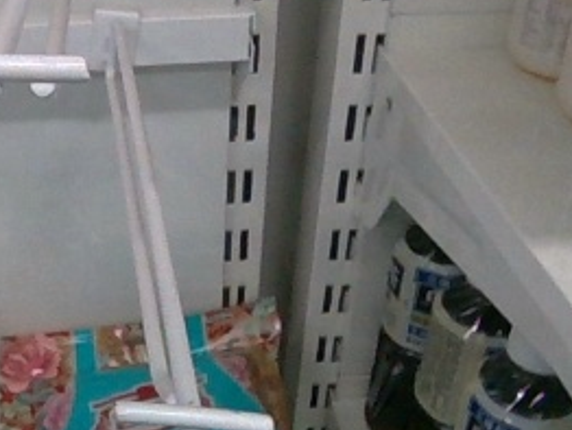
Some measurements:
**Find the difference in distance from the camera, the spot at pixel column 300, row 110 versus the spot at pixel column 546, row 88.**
The spot at pixel column 300, row 110 is 95 millimeters farther back.

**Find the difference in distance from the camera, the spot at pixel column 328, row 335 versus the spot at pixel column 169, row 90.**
The spot at pixel column 328, row 335 is 145 millimeters farther back.

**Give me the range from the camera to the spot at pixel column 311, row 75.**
Somewhere near 605 millimeters.

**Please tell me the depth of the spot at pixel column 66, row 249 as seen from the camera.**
It's about 591 millimeters away.

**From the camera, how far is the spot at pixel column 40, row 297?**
Roughly 605 millimeters.

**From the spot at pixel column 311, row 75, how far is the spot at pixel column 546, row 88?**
Somewhere around 155 millimeters.

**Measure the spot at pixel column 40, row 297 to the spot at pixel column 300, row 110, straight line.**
The distance is about 225 millimeters.

